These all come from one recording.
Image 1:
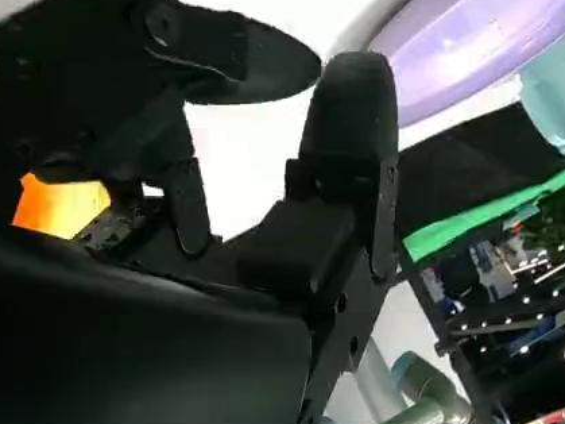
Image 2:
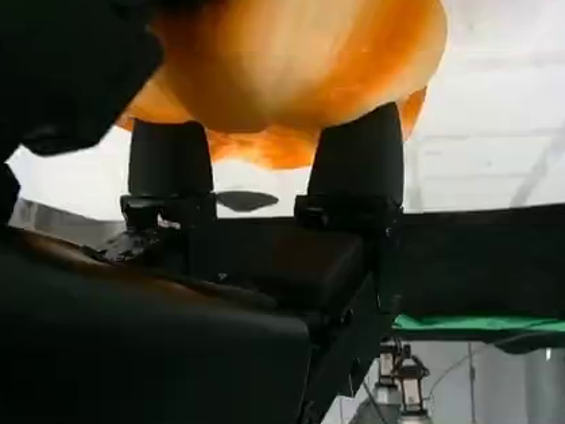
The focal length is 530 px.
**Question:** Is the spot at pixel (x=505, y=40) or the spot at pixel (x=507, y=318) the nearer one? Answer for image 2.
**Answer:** spot at pixel (x=505, y=40)

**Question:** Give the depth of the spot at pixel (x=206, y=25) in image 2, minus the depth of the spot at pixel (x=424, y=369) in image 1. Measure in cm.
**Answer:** -134.4

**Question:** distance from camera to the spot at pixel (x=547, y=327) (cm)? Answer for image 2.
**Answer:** 73.7

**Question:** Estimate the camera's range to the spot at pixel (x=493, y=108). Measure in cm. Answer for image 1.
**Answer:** 63.9

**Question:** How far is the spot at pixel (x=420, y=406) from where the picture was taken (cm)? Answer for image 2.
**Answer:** 122.2

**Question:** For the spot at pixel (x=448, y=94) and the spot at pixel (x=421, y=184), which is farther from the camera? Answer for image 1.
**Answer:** spot at pixel (x=421, y=184)

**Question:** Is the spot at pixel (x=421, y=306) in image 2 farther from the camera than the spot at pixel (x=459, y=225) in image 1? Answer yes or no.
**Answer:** no

